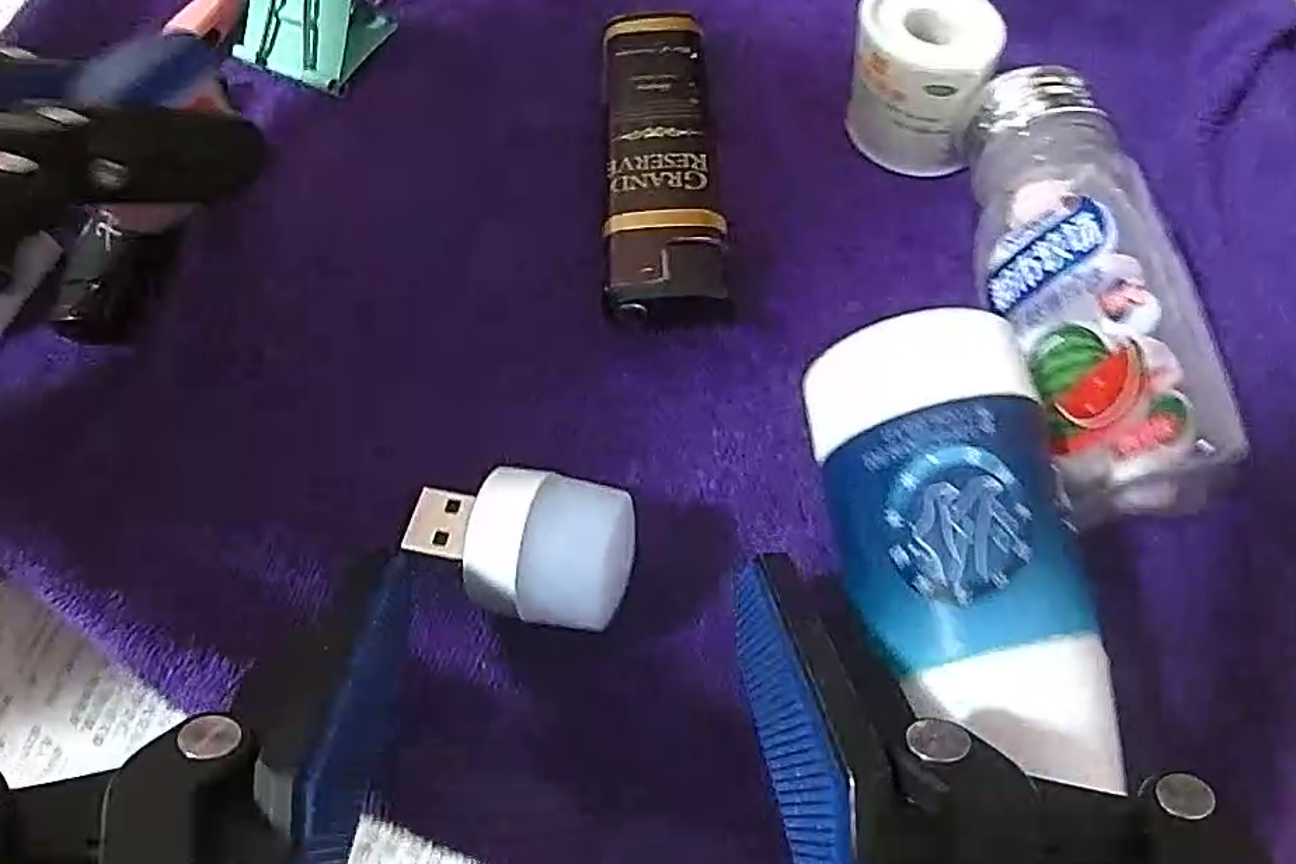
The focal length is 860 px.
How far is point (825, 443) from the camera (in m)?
0.120
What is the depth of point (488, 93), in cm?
19.5
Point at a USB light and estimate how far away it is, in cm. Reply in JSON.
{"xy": [557, 547], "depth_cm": 12.1}
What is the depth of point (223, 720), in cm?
7.7
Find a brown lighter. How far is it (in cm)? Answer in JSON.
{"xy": [662, 166], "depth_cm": 16.4}
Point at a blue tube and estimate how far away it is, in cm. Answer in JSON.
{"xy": [957, 523], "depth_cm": 10.0}
